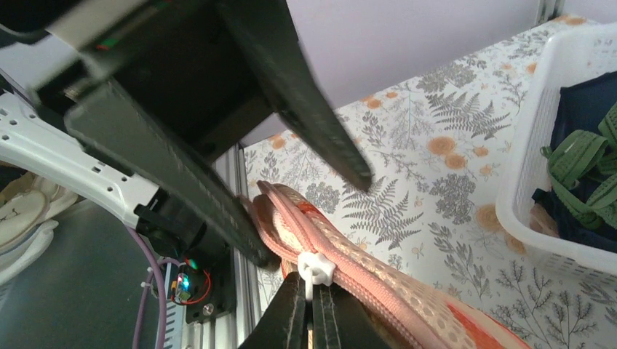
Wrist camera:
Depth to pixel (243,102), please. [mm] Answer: 143 millimeters
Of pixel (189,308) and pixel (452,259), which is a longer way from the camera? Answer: pixel (189,308)
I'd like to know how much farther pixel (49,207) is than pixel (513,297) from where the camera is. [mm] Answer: 341 millimeters
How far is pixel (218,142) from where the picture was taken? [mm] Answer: 149 millimeters
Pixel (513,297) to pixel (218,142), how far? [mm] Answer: 339 millimeters
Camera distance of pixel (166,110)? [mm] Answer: 124 millimeters
